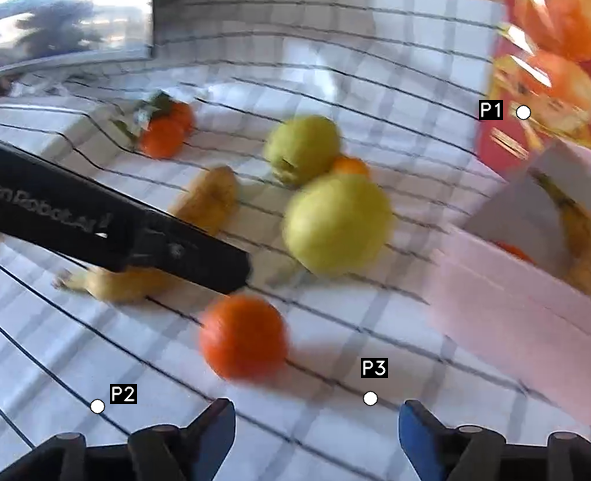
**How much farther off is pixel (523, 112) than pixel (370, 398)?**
13.3 cm.

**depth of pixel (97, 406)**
20.2 cm.

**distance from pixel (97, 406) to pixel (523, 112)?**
38.8 cm.

